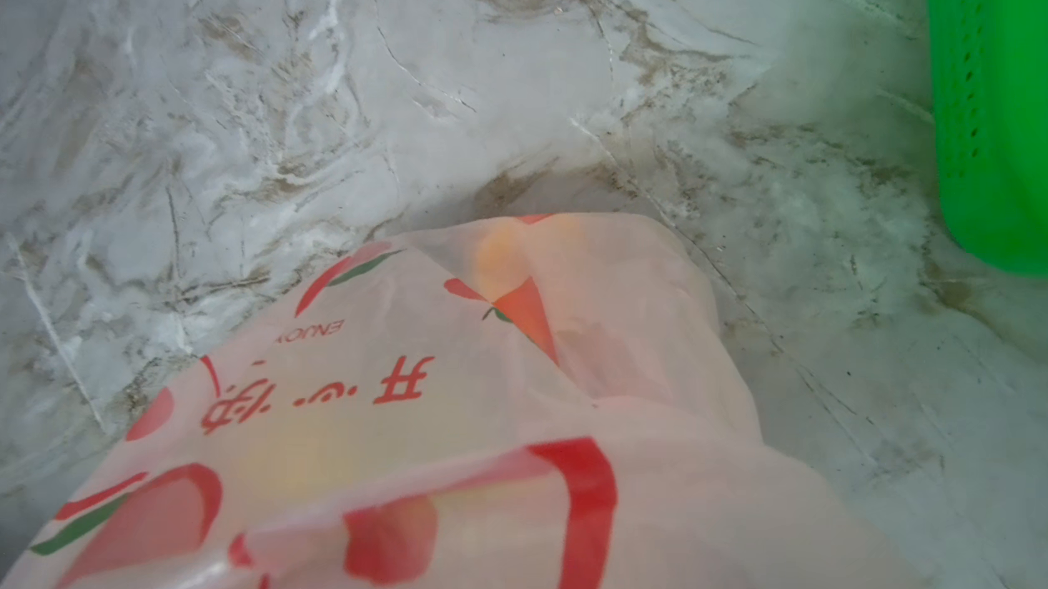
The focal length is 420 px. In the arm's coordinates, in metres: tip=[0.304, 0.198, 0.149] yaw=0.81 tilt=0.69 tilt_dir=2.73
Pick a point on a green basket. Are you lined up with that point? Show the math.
Green basket: pixel (1005, 145)
Spot straight below the gripper: (620, 434)
Offset right in the image ≈ 0.125 m
Offset up in the image ≈ 0.092 m
Image right, in the arm's axes = (cos(yaw), sin(yaw)) = (cos(0.81), sin(0.81)) = (0.689, 0.724)
Image up, in the arm's axes = (-sin(yaw), cos(yaw)) = (-0.724, 0.689)
Move = offset right × image right + offset up × image up = 0.125 × (0.689, 0.724) + 0.092 × (-0.724, 0.689) = (0.020, 0.154) m
Target = tip + move = (0.304, 0.198) + (0.020, 0.154) = (0.324, 0.352) m
Length of the move = √(0.020² + 0.154²) = 0.155 m
Lined up (within 0.02 m)? 0.155 ≥ 0.02, so no
